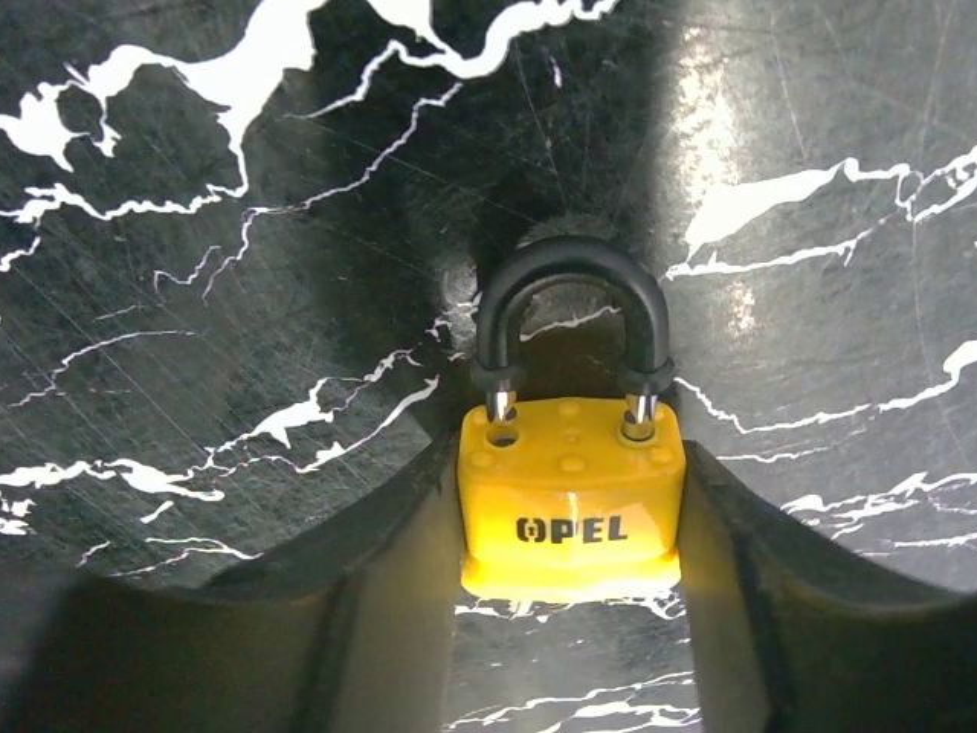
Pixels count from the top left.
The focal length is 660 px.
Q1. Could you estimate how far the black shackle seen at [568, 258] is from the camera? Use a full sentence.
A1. Seen from the camera, the black shackle seen at [568, 258] lies at a depth of 10.9 cm.

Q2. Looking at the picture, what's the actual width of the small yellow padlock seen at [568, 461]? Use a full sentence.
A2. Edge to edge, the small yellow padlock seen at [568, 461] spans 4.3 cm.

